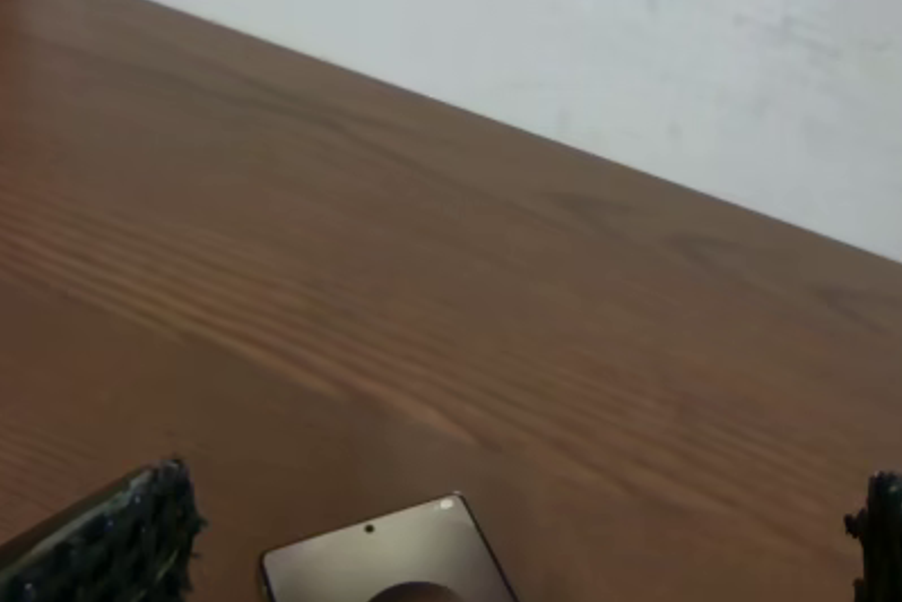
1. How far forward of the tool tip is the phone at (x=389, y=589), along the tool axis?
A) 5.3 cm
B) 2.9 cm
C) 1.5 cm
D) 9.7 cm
D) 9.7 cm
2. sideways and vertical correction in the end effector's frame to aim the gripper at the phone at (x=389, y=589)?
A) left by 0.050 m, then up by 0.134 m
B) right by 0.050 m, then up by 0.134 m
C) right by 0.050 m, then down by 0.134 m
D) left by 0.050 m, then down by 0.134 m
D) left by 0.050 m, then down by 0.134 m
